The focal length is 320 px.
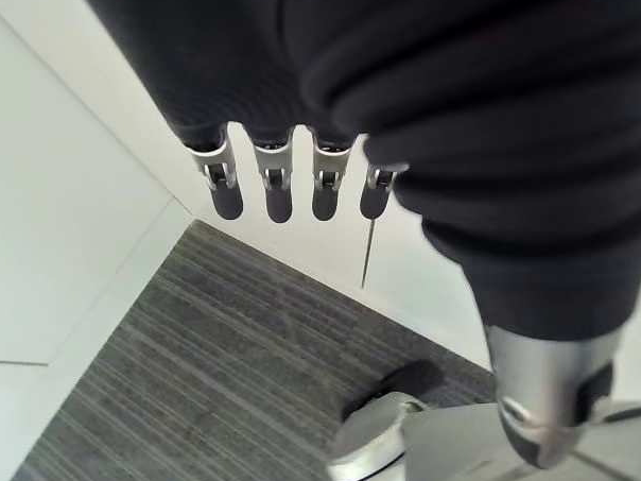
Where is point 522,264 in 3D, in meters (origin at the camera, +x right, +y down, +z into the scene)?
(0.045, 0.005, 0.070)

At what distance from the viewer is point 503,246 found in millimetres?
71

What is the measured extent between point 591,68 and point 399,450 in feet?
0.963

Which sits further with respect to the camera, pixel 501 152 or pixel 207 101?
pixel 207 101

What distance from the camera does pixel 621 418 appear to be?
163mm

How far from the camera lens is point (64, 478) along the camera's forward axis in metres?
0.544

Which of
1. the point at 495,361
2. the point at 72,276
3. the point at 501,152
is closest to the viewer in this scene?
the point at 501,152

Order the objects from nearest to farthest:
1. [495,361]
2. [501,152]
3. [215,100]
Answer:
[501,152]
[215,100]
[495,361]

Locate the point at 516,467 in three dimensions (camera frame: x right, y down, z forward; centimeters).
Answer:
(10.5, 12.2, 16.6)

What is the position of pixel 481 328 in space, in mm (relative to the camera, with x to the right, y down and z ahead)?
(227, 124, 443)

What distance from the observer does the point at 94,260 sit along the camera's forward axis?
0.537 meters

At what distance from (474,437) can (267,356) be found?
1.469 feet

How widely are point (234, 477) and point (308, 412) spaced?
0.157 m

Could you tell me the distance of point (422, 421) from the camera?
0.796ft

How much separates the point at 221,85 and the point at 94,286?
24.41 inches

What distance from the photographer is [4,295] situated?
1.441ft

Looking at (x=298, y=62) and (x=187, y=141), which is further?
(x=187, y=141)

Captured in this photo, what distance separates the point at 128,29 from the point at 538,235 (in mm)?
93

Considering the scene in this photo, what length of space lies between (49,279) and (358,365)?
0.506 m

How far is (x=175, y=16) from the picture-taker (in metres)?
0.062

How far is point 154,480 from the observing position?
53.8 centimetres

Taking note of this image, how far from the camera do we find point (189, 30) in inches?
2.54
